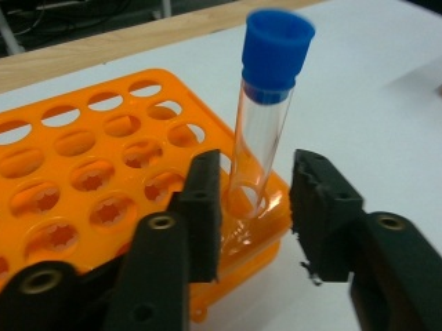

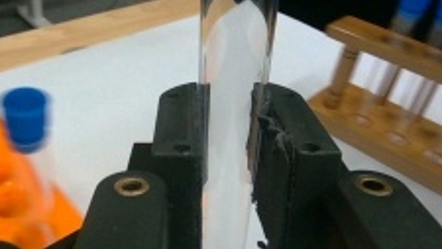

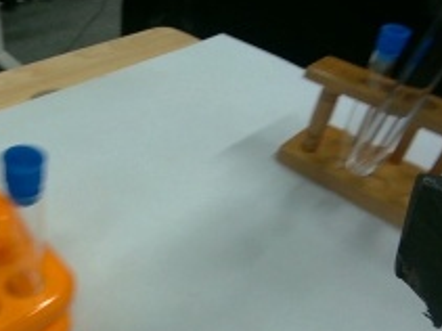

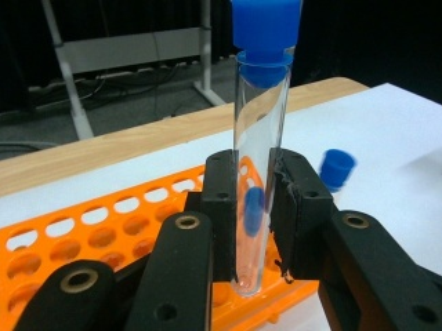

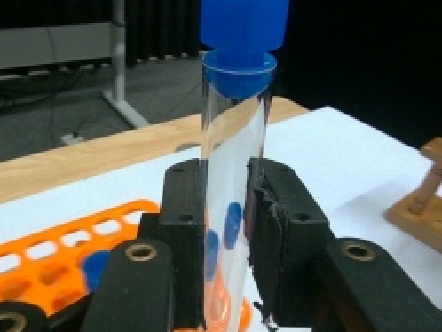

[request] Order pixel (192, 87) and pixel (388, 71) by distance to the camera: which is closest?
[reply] pixel (388, 71)
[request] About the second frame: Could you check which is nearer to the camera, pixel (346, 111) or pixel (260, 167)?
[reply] pixel (260, 167)
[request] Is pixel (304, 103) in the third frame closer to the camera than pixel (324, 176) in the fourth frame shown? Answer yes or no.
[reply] No.
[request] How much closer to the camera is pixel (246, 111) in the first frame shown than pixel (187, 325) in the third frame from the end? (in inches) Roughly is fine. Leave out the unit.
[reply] 7
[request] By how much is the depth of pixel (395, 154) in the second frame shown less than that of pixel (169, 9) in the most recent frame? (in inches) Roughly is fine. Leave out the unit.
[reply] 78
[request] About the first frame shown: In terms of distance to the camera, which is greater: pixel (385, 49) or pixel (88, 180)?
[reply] pixel (385, 49)
